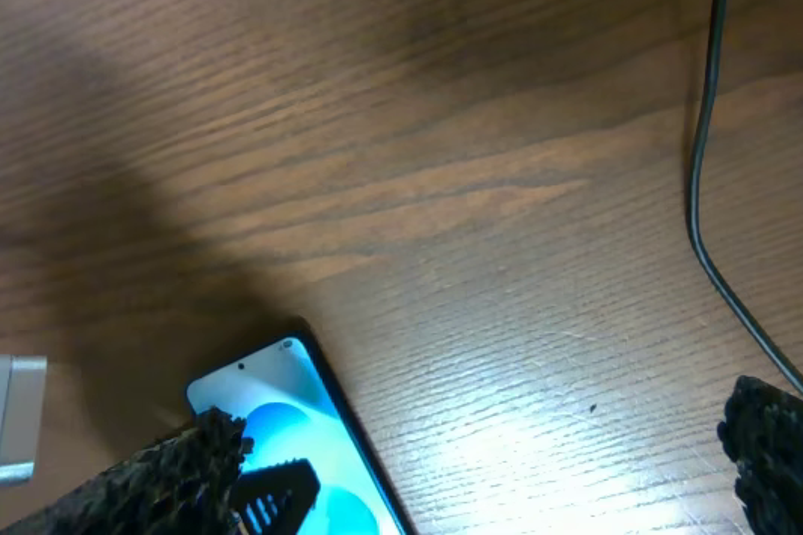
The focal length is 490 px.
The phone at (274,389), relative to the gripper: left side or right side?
left
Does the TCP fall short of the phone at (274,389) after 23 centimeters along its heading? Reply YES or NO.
NO
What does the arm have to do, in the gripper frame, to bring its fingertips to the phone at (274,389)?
left: 9.5 centimeters, then down: 8.9 centimeters, then forward: 12.3 centimeters
